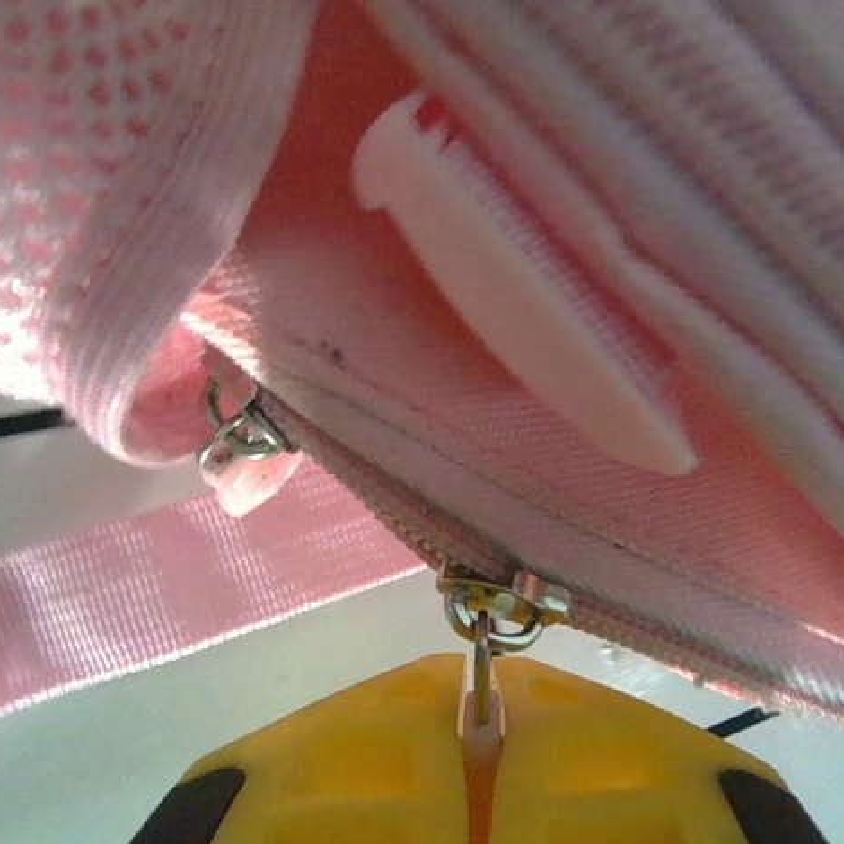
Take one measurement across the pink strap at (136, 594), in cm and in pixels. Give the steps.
Real size ≈ 2.6 cm
Opposite edges: (114, 522), (158, 663)
Size in pixels = √((158 − 114)² + (663 − 522)²) = 148 px
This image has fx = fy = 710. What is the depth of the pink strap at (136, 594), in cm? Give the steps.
Depth = focal length × real size ÷ size in pixels = 710 × 2.6 ÷ 148 = 12.5 cm
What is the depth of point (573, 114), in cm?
6.3
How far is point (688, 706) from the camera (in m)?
0.164
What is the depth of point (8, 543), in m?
0.121
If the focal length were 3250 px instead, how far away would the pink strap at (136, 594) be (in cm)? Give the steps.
Depth = focal length × real size ÷ size in pixels = 3250 × 2.6 ÷ 148 = 57.1 cm
